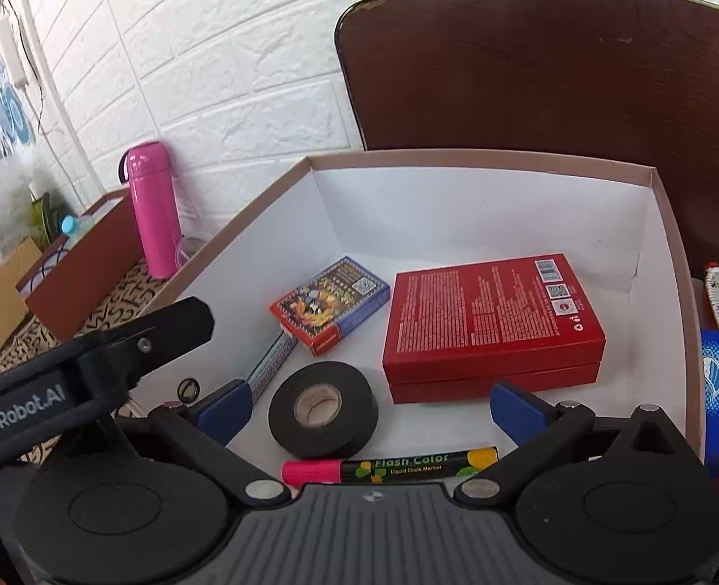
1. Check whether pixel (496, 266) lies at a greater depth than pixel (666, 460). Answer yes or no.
yes
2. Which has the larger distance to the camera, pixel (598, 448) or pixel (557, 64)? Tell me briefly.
Of the pair pixel (598, 448) and pixel (557, 64), the one farther out is pixel (557, 64).
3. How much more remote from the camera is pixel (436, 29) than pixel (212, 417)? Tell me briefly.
Relative to the camera, pixel (436, 29) is deeper than pixel (212, 417) by 107 millimetres.
